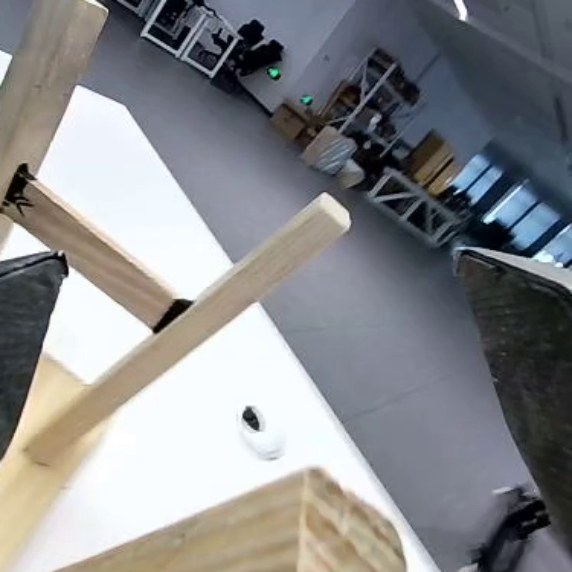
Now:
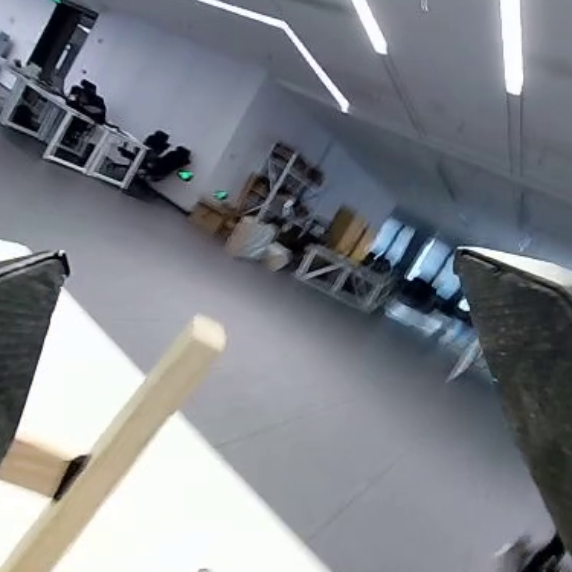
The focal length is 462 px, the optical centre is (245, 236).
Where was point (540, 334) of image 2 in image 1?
on the gripper
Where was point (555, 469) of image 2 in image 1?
on the gripper
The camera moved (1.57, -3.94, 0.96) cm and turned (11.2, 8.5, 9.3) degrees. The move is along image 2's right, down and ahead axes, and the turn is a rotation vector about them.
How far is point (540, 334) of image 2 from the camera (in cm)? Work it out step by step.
Same point in image 1: it moves with the camera, so can't triangulate
Depth ≈ 7.1 cm
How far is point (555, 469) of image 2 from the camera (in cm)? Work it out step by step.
Same point in image 1: it moves with the camera, so can't triangulate
Depth ≈ 6.8 cm
